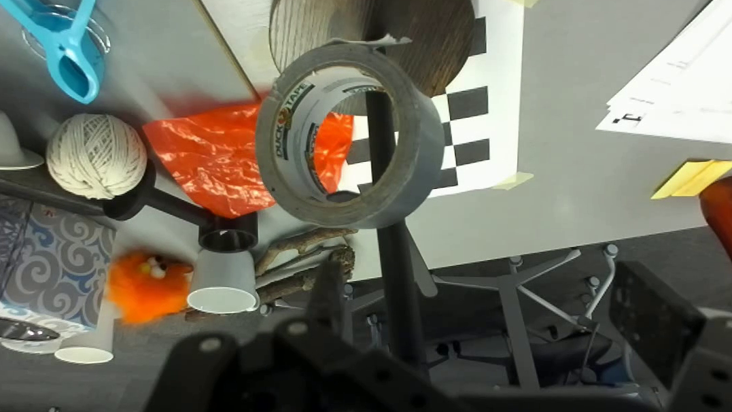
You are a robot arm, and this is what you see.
<question>Is the distance from the camera to the teal-blue peg at (67, 39) smaller than the distance from the camera to pixel (130, 381)? (yes/no)</question>
<answer>yes</answer>
<question>I want to know how far pixel (130, 381) is from the teal-blue peg at (67, 39). (in millimeters) Leave out the unit.</question>
<answer>4111</answer>
<question>Is it the case that pixel (497, 351) lies farther from the camera than pixel (726, 390)? (yes/no)</question>
<answer>yes</answer>
<question>What's the camera depth reading for pixel (315, 236)? (in millimeters) Leave out the unit.</question>
<answer>663</answer>
<question>Depth estimate for pixel (15, 325), please. (in millimeters) Leave out the unit.</question>
<answer>554</answer>
